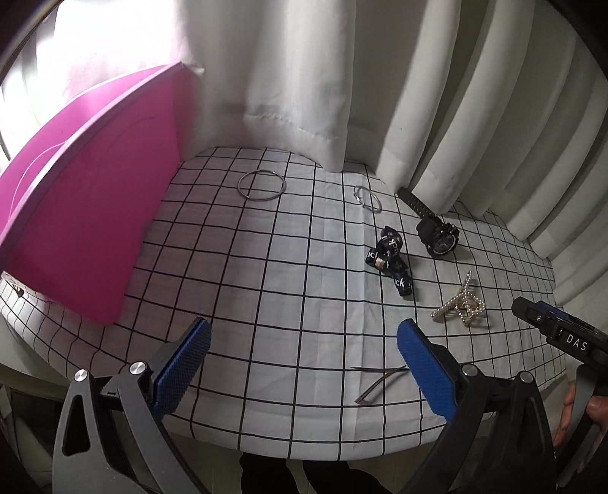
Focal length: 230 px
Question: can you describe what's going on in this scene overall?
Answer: a gripper with two padded jaws is held over a table covered with a checked cloth, with pale curtains behind it. a few small accessories are spread out on the cloth, including a wristwatch, some rings or bangles and a patterned strip of fabric. a big bin-like thing stands off to the left.

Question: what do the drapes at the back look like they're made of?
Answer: they look like they're made of fabric.

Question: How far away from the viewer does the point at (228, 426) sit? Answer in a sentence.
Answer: I'd estimate 16.4cm.

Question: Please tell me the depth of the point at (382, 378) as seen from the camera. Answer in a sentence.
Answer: It's about 21.0cm away.

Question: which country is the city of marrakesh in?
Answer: marrakesh is in morocco.

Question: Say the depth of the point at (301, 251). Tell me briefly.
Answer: Somewhere near 28.3cm.

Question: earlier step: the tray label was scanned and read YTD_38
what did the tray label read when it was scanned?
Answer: it read YTD_38.

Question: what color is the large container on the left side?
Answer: it's bright pink.

